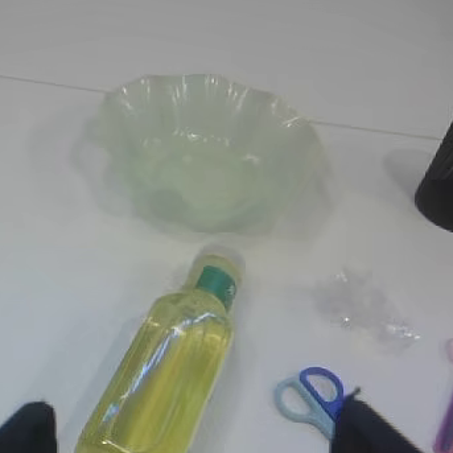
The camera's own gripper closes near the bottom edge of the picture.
In the gripper's forward direction, the gap from the tips to the blue scissors @ column 324, row 411 measures 11 in.
The sideways correction needed to align the end effector with the blue scissors @ column 324, row 411 is 4 in right.
